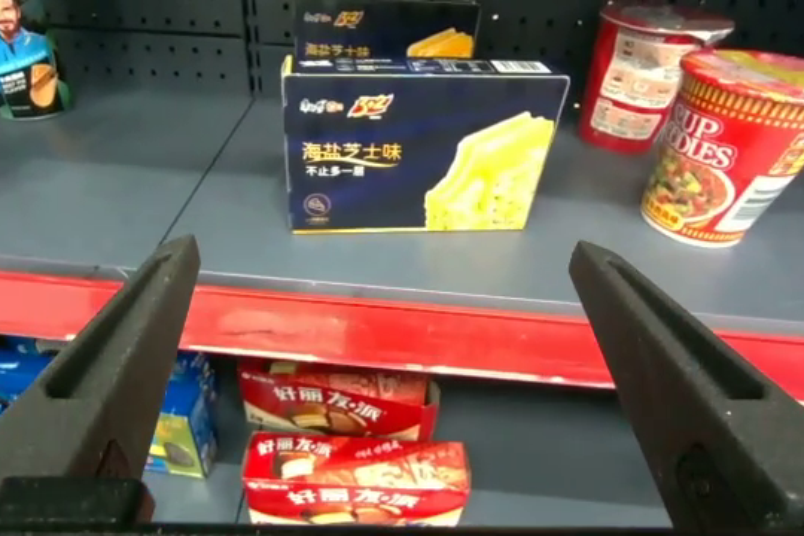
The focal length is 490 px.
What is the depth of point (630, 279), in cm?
10.5
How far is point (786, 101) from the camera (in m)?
0.27
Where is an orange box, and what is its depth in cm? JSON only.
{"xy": [320, 478], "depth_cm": 50.3}
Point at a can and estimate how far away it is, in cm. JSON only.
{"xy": [748, 128], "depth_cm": 28.6}
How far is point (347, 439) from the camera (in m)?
0.54
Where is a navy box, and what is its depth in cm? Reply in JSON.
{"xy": [420, 134], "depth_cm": 28.7}
